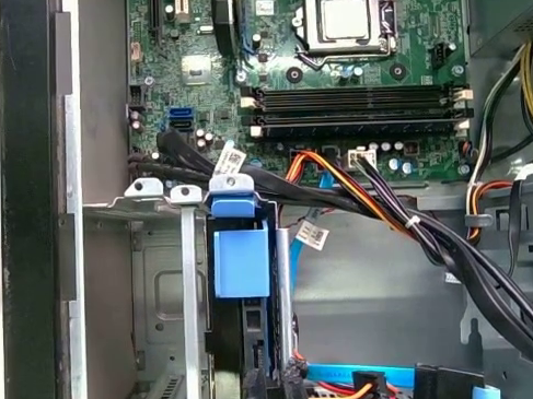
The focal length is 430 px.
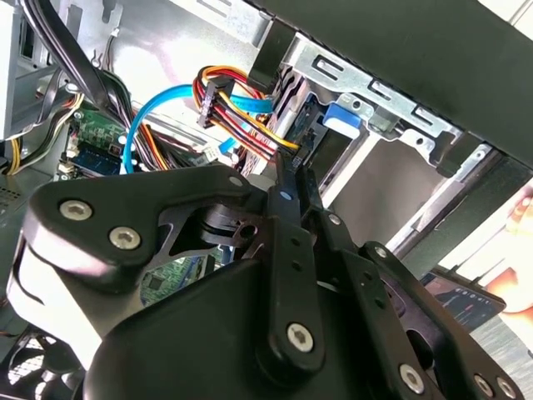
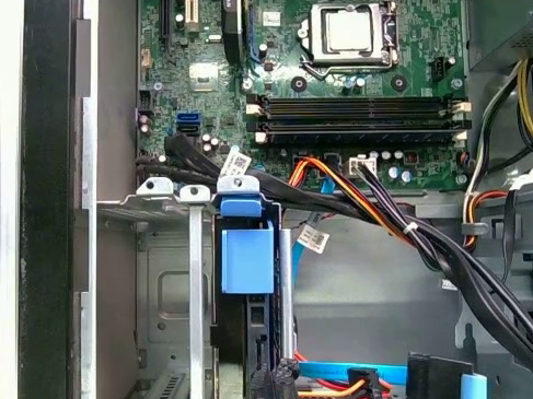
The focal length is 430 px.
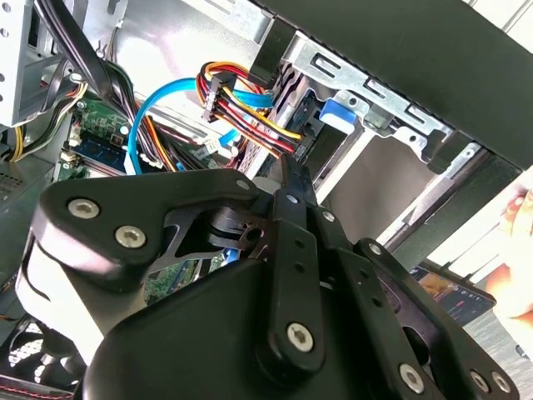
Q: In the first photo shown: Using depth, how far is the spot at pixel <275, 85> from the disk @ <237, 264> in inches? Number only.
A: 7.3
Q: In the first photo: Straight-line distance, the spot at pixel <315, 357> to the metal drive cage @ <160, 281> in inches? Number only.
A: 5.1
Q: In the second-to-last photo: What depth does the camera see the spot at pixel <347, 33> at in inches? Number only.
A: 13.1
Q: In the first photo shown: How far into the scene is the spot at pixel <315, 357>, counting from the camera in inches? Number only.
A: 12.6
